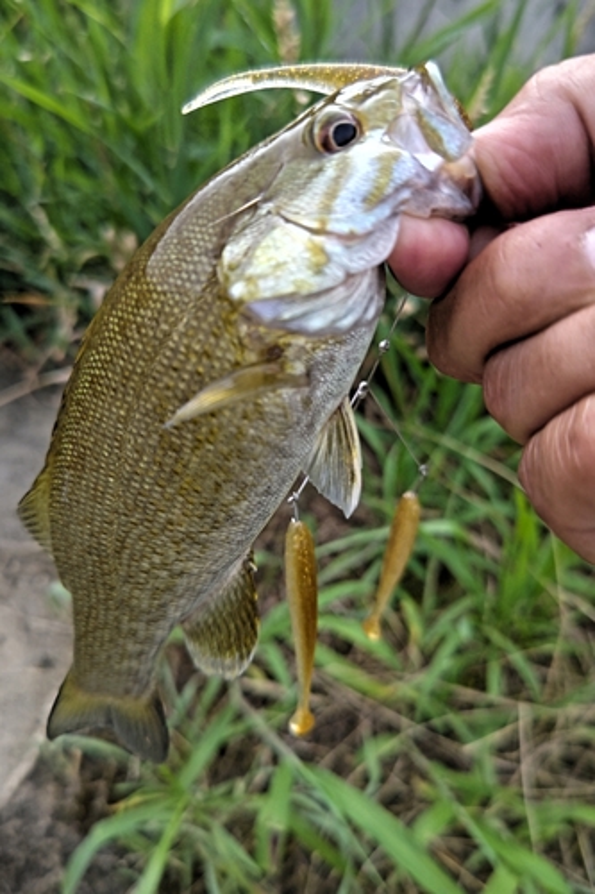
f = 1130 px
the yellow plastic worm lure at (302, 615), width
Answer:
7 mm.
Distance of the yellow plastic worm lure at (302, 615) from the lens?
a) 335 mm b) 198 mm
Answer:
a
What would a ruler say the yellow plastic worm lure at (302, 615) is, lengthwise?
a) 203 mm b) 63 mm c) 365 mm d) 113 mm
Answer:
b
